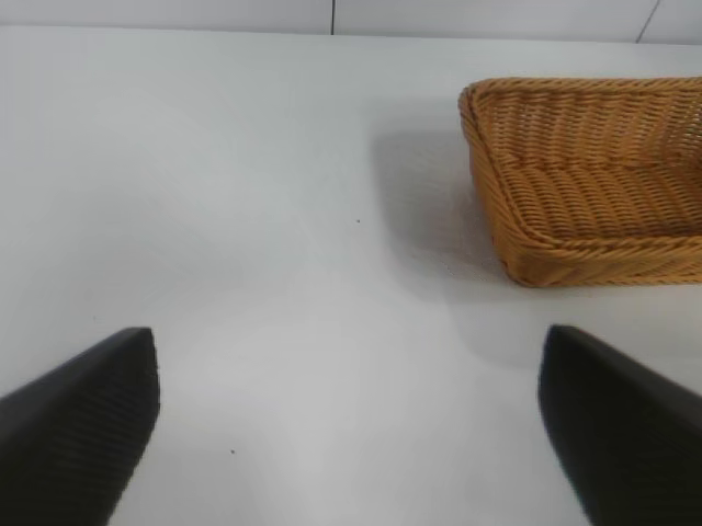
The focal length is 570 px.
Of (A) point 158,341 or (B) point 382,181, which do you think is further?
(B) point 382,181

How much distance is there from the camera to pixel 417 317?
0.437 meters

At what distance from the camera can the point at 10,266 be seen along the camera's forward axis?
438mm

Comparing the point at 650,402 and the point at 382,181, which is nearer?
the point at 650,402

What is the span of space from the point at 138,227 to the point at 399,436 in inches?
10.60

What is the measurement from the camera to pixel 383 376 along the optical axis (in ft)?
1.328

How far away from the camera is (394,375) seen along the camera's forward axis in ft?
1.332

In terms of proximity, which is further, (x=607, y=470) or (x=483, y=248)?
(x=483, y=248)

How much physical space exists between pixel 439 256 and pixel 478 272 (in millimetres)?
35

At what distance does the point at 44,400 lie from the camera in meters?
0.086

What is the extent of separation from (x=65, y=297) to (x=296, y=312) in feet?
0.564

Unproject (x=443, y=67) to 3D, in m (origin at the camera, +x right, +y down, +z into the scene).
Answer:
(0.097, -0.205, 0.643)

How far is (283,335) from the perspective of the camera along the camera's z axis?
418mm

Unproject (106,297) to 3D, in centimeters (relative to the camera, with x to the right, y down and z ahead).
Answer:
(-18.8, 3.7, 42.8)

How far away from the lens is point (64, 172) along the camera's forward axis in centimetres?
50.1

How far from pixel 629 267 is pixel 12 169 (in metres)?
0.515

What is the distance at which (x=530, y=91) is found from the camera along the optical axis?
0.491 meters

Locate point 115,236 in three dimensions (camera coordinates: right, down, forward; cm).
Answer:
(-19.7, -1.0, 46.3)

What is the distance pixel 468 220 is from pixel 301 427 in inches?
9.22

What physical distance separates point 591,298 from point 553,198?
0.319ft

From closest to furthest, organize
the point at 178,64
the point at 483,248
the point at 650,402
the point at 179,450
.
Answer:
the point at 650,402 → the point at 179,450 → the point at 483,248 → the point at 178,64

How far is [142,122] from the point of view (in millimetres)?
549

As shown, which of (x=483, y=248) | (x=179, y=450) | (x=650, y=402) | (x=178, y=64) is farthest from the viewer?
(x=178, y=64)
